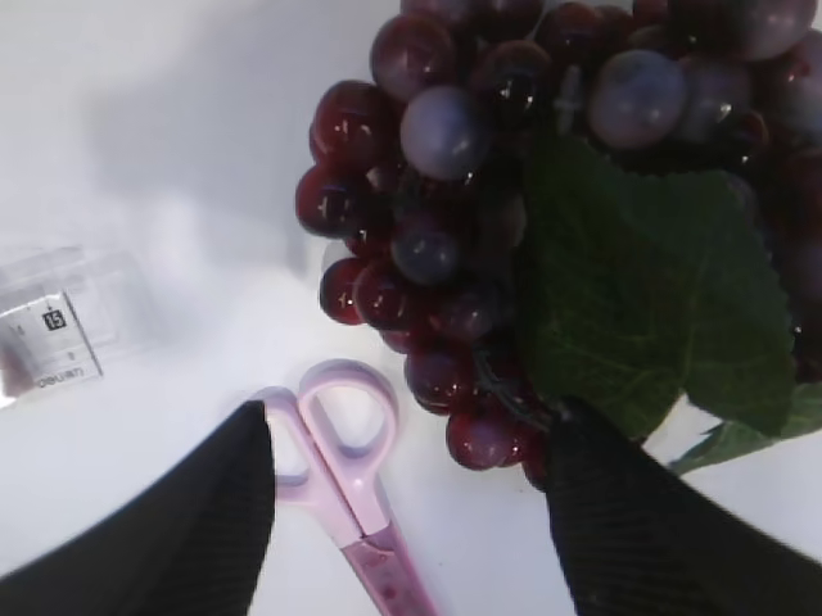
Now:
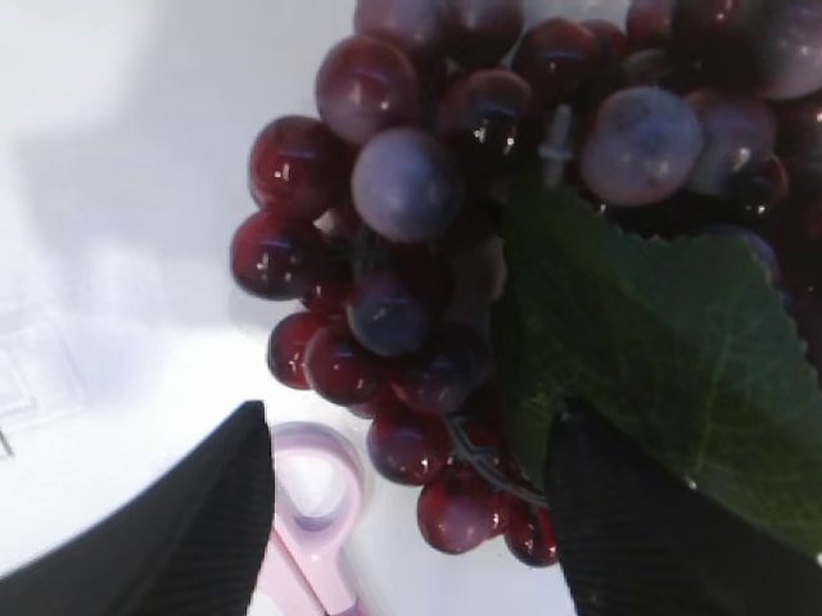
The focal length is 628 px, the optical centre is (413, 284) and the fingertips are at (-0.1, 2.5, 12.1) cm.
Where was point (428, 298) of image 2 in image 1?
[459, 235]
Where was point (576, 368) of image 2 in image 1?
[584, 294]
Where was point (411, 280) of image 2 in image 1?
[446, 220]
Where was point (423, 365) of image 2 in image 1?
[453, 298]
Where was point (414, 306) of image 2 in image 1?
[448, 240]
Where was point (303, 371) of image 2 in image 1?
[352, 304]
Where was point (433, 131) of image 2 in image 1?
[467, 88]
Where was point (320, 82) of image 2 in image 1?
[374, 53]
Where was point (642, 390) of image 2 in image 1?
[640, 307]
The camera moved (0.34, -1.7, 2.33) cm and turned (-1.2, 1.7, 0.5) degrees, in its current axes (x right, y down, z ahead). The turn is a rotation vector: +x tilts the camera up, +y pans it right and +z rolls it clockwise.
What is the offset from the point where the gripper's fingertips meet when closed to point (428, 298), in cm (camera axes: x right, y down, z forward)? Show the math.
In image 1: (459, 235)
Lens distortion: small
Without the rotation = (459, 235) rotated by (1.2, -1.7, -0.5) degrees = (440, 222)
Disparity in y = 222 - 298 = -76 px
Pixels from centre = 222 - 284 = -62 px
Depth = (focal length * move down - pixels from centre * move ahead) / disparity = (628 * (-1.7) - (-62) * 2.33) / (-76) = (-1067.6 - (-144.46)) / (-76) = -923.14 / (-76) = 12.1 cm
Right of the camera = (x - centre x) * depth / focal length = (428 - 413) * 12.1 / 628 = 0.3 cm
Down from the camera = (y - centre y) * depth / focal length = (298 - 284) * 12.1 / 628 = 0.3 cm
From the fingertips = (right, down, depth) - fingertips = (0.3, 0.3, 12.1) - (-0.1, 2.5, 12.1) = (0.4, -2.2, 0.0) cm
Would closing now pinch that exact spot? no
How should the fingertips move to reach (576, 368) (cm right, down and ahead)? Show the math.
In image 1: (584, 294)
Lens distortion: small
Without the rotation = (584, 294) rotated by (1.2, -1.7, -0.5) degrees = (564, 279)
Disparity in y = 279 - 368 = -89 px
Pixels from centre = 279 - 284 = -5 px
Depth = (focal length * move down - pixels from centre * move ahead) / disparity = (628 * (-1.7) - (-5) * 2.33) / (-89) = (-1067.6 - (-11.65)) / (-89) = -1055.95 / (-89) = 11.9 cm
Right of the camera = (x - centre x) * depth / focal length = (576 - 413) * 11.9 / 628 = 3.1 cm
Down from the camera = (y - centre y) * depth / focal length = (368 - 284) * 11.9 / 628 = 1.6 cm
From the fingertips = (right, down, depth) - fingertips = (3.1, 1.6, 11.9) - (-0.1, 2.5, 12.1) = (3.2, -0.9, -0.2) cm
Would closing now pinch that exact spot? maybe
